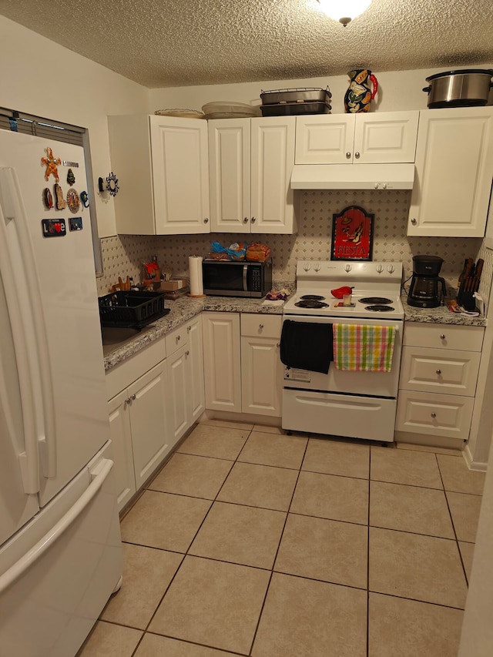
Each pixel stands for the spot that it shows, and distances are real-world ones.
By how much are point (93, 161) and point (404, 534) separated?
9.39ft

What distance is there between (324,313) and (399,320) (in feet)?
1.54

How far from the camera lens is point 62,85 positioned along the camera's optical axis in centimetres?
260

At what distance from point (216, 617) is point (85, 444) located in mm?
927

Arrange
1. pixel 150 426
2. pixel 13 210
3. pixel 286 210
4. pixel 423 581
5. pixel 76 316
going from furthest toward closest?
pixel 286 210
pixel 150 426
pixel 423 581
pixel 76 316
pixel 13 210

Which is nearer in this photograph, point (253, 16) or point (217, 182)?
point (253, 16)

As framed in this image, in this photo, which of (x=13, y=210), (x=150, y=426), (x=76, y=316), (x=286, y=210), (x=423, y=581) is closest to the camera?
(x=13, y=210)

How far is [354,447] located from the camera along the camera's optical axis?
312cm

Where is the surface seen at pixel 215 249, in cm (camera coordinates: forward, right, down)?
(347, -24, -61)

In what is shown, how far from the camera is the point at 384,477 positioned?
9.16 ft

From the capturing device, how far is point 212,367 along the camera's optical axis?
11.0 ft

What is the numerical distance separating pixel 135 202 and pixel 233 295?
3.14 feet

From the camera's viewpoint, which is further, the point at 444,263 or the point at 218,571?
the point at 444,263

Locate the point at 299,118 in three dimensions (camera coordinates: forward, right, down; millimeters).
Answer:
(3035, 354, -1404)

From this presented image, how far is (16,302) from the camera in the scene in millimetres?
1202

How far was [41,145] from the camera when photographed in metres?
1.33

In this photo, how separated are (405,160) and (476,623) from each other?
105 inches

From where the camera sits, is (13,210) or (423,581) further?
(423,581)

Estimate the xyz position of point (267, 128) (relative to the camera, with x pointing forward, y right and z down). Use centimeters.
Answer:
(310, 15, -137)

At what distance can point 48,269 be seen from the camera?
1.38 meters

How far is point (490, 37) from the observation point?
244cm

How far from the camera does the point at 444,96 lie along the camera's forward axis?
110 inches

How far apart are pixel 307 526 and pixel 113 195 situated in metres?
2.45
